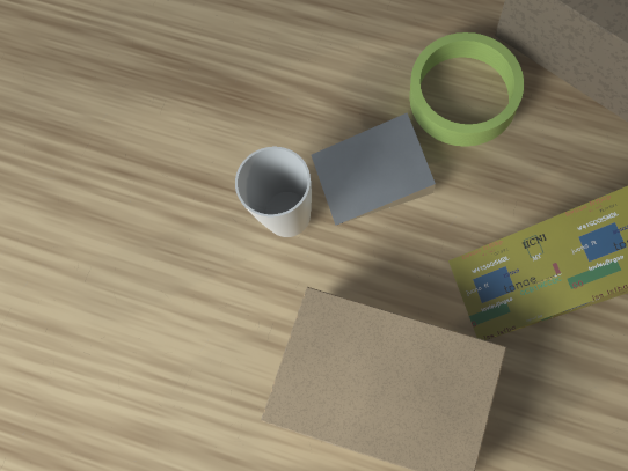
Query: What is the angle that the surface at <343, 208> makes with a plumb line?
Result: 77 degrees
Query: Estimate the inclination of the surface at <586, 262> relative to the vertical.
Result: 68 degrees
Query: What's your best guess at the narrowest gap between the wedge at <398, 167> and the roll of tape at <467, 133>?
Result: 1 cm
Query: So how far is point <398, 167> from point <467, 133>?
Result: 6 cm
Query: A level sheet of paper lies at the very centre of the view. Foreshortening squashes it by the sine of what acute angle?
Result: 71 degrees
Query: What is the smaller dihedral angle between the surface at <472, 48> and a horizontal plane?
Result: 90 degrees
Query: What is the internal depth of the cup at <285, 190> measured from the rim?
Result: 6 cm
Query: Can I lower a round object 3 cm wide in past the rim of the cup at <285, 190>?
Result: Yes
